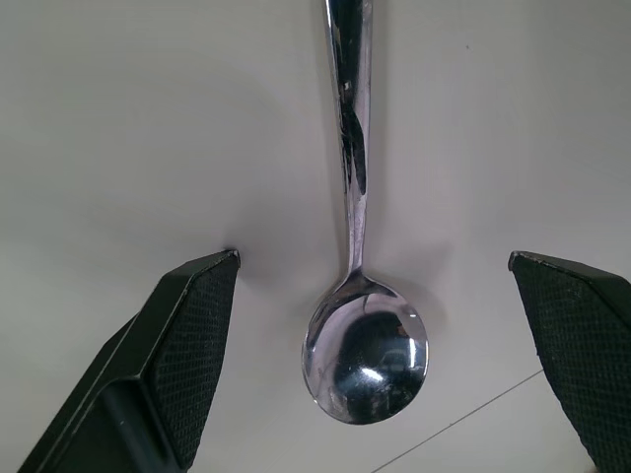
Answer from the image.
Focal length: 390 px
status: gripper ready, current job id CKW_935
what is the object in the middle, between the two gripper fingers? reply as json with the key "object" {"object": "metal spoon"}
Depth-wise, the point at <539, 276> or the metal spoon @ <364, 341>: which comes first? Answer in JSON. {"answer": "point at <539, 276>"}
What distance separates the point at <423, 230> from the camera? Measure in inches. Answer in JSON. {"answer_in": 4.7}
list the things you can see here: a metal spoon, two black gripper fingers, a pale surface
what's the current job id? CKW_935
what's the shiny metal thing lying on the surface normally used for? eating or stirring food
